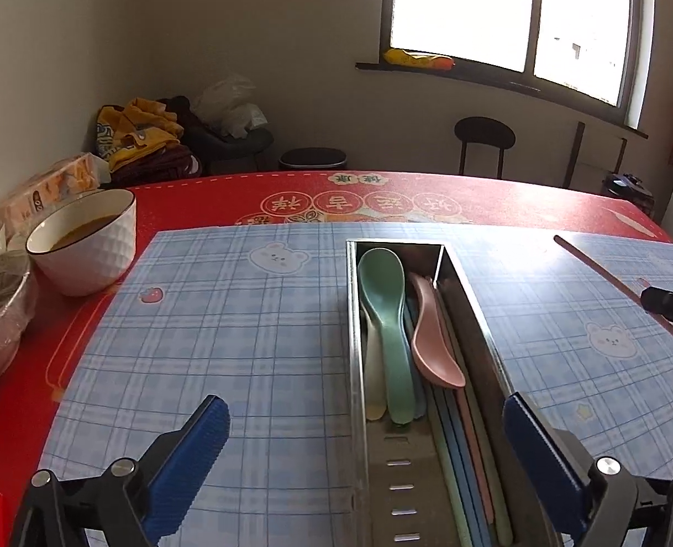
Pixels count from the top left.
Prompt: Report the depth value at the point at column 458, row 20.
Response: 105.6 centimeters

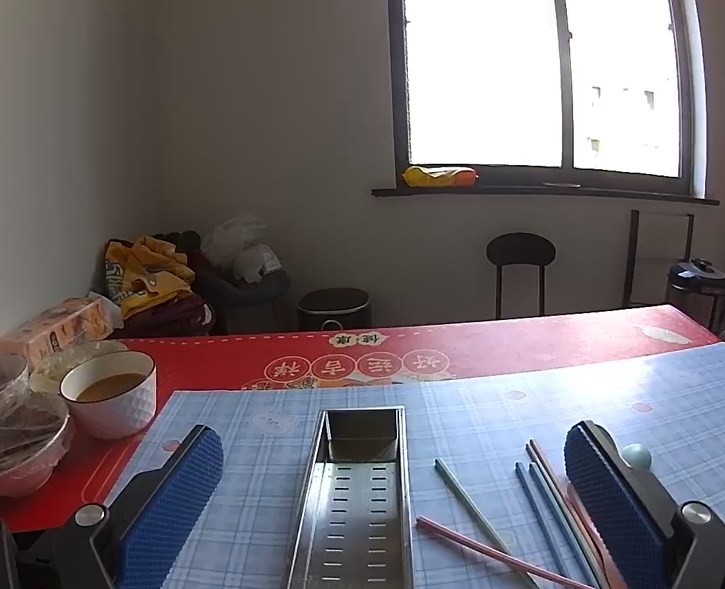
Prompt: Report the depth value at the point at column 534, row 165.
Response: 149.8 centimeters

